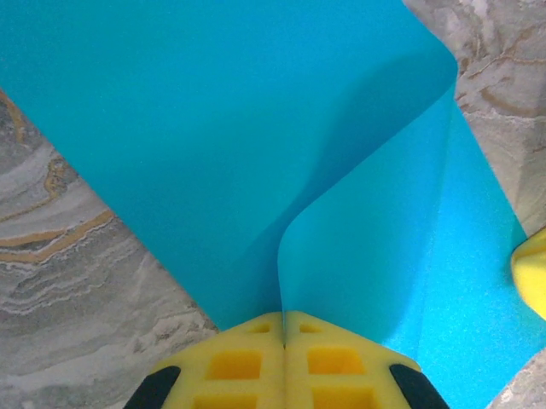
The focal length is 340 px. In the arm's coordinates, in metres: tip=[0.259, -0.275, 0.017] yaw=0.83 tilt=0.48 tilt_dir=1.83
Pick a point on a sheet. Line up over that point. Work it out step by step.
Sheet: at (367, 256)
Going straight down, the gripper lands at: (279, 327)
Offset right in the picture ≈ 0.026 m
Offset up in the picture ≈ 0.019 m
Picture right, in the arm's axes = (cos(yaw), sin(yaw)) = (cos(0.83), sin(0.83)) = (0.675, 0.738)
Picture up, in the arm's axes = (-sin(yaw), cos(yaw)) = (-0.738, 0.675)
Move = offset right × picture right + offset up × picture up = 0.026 × (0.675, 0.738) + 0.019 × (-0.738, 0.675) = (0.004, 0.032) m
Goal = tip + move = (0.259, -0.275) + (0.004, 0.032) = (0.263, -0.243) m
Length of the move = √(0.004² + 0.032²) = 0.032 m
Lined up already (within 0.02 m)? 0.032 ≥ 0.02, so no
